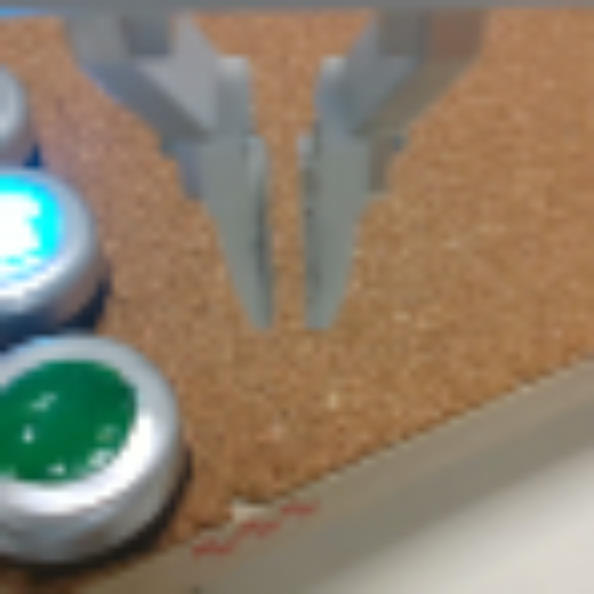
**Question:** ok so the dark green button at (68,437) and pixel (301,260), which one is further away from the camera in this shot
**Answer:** pixel (301,260)

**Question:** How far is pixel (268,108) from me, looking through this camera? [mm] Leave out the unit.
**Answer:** 391

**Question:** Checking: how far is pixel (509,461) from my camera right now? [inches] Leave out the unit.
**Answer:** 16.0

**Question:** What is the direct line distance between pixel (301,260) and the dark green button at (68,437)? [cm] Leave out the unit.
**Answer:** 12.8

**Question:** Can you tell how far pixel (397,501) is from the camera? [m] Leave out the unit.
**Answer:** 0.390

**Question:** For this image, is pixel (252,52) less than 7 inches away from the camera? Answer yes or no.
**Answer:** No

